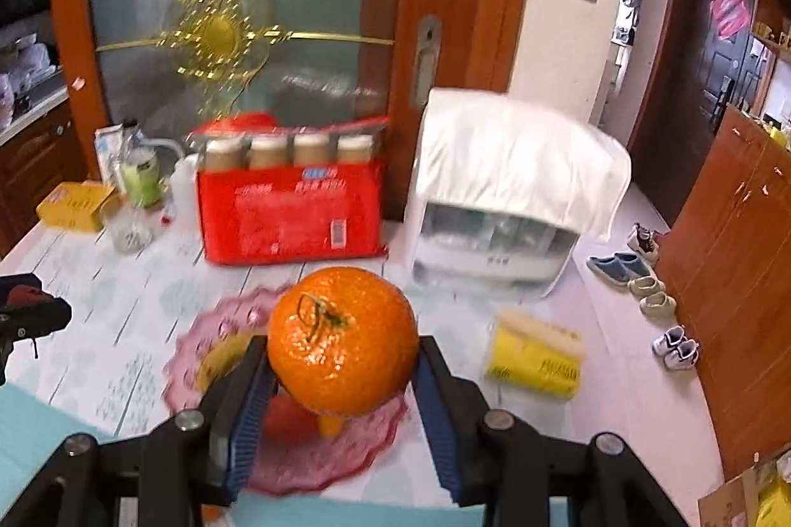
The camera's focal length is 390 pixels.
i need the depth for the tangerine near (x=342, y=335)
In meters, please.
0.103 meters.

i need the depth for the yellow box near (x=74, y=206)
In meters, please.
0.659 meters.

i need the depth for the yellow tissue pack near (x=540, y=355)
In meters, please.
0.444 meters.

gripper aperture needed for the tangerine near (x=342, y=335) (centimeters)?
4.4 centimeters.

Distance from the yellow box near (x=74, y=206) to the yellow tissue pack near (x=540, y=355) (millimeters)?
865 millimeters.

